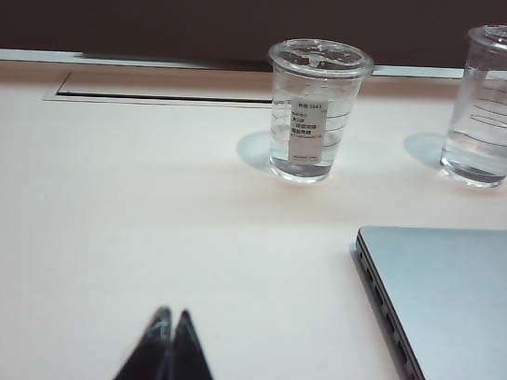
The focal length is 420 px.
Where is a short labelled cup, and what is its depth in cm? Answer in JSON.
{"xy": [317, 110], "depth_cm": 39.3}
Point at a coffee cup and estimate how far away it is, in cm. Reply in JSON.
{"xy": [479, 104], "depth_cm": 41.8}
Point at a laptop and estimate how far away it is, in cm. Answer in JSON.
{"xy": [446, 290], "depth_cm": 28.8}
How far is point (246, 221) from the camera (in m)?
0.373
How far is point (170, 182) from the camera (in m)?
0.420
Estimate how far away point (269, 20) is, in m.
0.657
